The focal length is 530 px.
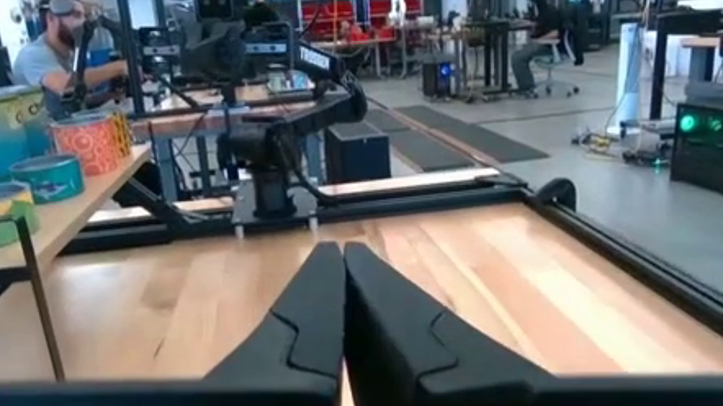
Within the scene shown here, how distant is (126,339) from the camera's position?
50.7 cm

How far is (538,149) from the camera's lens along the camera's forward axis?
4.572 m

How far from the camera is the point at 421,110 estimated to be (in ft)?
20.166

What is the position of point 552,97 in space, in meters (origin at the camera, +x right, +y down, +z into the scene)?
(2.121, -1.199, 6.197)

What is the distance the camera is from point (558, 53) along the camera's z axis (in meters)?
5.924

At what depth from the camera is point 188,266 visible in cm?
66.6

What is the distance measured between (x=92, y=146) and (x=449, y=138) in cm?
466.8

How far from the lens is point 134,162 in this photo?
60.6 centimetres

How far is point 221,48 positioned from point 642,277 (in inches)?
19.96

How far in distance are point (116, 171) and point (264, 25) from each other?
243 millimetres

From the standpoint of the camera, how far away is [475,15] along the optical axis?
5.465 metres

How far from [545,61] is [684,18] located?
256.4 cm

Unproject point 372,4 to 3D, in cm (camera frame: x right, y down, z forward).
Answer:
(9.5, -201.0, 530.2)

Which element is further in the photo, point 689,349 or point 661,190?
point 661,190

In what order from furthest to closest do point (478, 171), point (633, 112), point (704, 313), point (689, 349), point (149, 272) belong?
point (633, 112)
point (478, 171)
point (149, 272)
point (704, 313)
point (689, 349)

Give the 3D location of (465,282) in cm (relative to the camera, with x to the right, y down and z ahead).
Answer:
(10.9, 8.4, 59.0)

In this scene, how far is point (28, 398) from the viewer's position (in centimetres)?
3.2

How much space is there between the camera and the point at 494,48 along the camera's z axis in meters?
5.696

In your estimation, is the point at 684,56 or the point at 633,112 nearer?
the point at 684,56

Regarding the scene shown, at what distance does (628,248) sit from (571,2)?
5.466m

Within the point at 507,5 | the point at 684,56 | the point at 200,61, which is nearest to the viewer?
the point at 200,61

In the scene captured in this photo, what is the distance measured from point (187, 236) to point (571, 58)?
562.0 cm

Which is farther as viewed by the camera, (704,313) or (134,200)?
(134,200)
